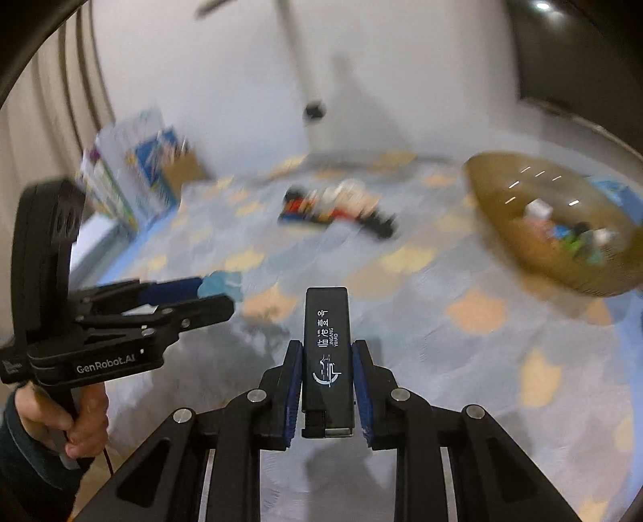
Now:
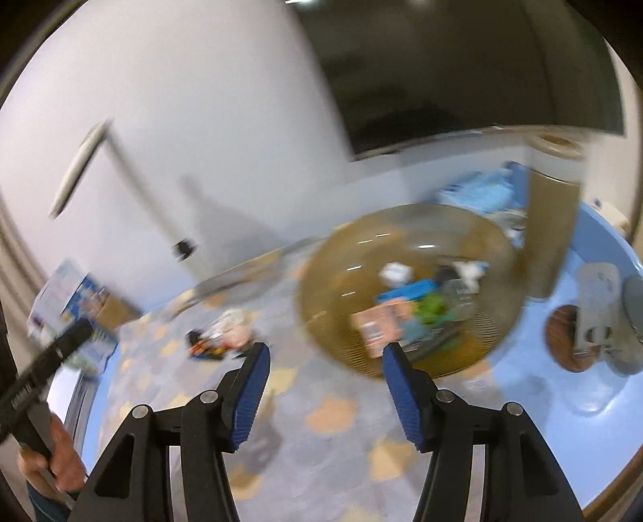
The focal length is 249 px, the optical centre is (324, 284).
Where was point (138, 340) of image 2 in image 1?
[204, 201]
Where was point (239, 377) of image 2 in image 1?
on the gripper
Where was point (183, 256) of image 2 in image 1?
[310, 120]
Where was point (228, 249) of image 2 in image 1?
[353, 138]
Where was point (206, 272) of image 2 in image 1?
[325, 147]
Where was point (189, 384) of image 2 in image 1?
[267, 242]
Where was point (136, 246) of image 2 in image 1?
[247, 105]
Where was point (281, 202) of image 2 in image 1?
[428, 113]
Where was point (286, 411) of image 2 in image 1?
[417, 294]
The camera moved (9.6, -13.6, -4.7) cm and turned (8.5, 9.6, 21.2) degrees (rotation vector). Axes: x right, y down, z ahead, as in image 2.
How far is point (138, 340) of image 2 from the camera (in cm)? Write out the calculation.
Same point in image 1: (204, 201)
Lens distortion: too large to triangulate
Depth by eye ≈ 49.7 cm
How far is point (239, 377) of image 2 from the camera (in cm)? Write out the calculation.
Same point in image 1: it moves with the camera, so can't triangulate
Depth by eye ≈ 8.5 cm
